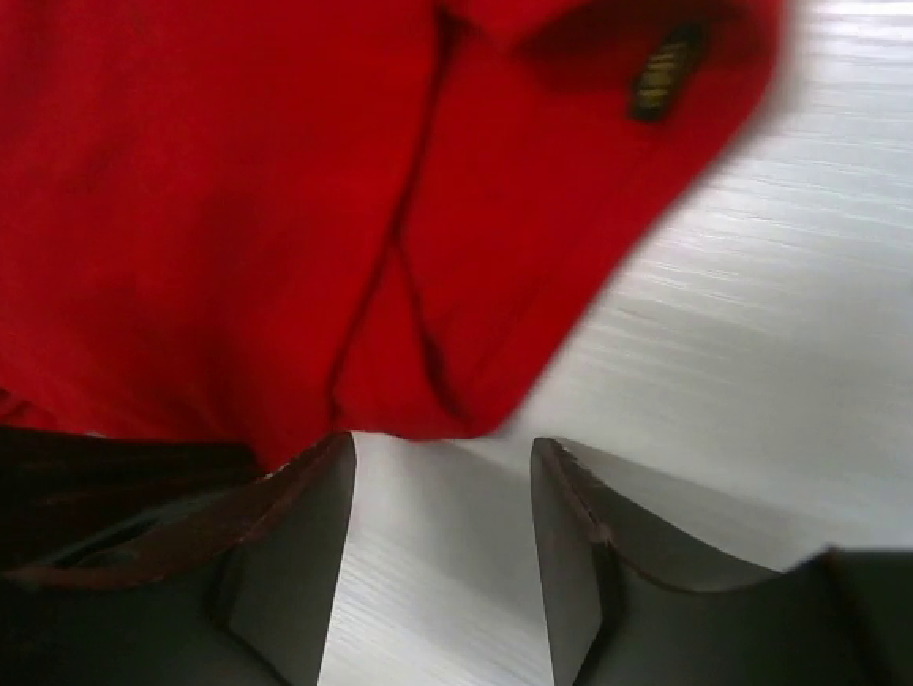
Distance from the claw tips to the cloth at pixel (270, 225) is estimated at 83mm.
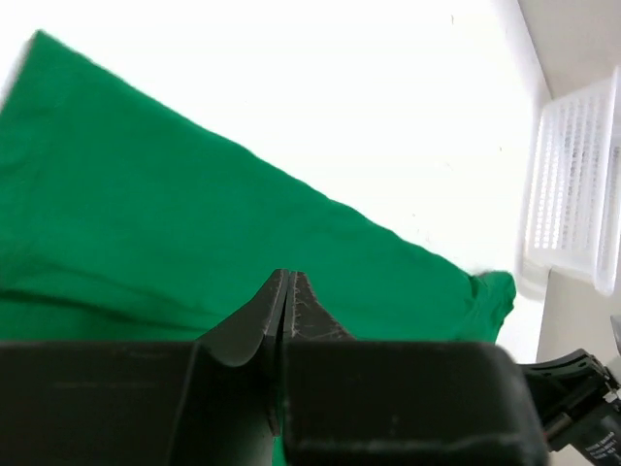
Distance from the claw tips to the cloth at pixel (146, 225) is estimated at 84mm.
